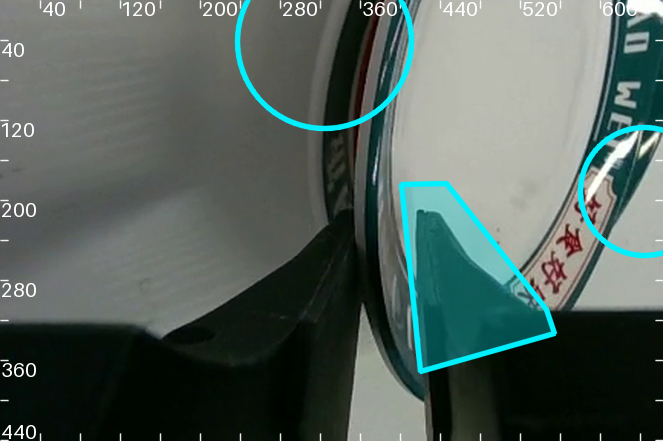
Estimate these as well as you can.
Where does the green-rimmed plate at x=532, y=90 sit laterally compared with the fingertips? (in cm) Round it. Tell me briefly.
Just about 5 centimeters right.

